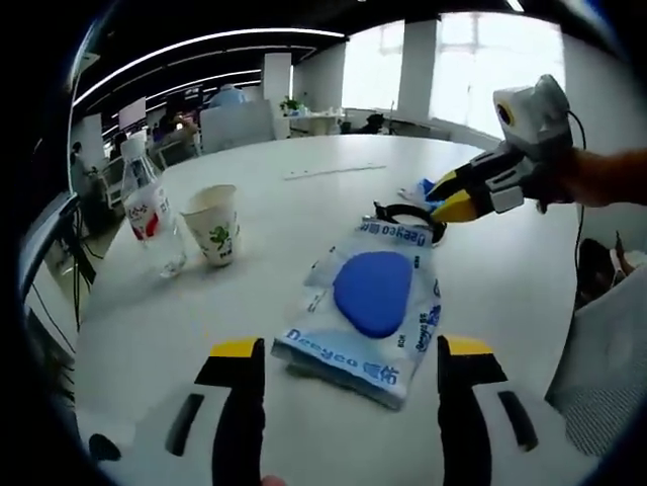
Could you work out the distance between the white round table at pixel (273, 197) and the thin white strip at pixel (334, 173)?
Roughly 0.182 m.
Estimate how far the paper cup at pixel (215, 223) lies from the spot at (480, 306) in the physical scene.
Close to 0.302 m.
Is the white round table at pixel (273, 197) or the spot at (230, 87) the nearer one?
The white round table at pixel (273, 197), by the look of it.
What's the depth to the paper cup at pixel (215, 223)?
It's about 0.195 m away.
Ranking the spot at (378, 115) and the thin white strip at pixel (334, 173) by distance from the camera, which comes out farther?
Probably the spot at (378, 115).
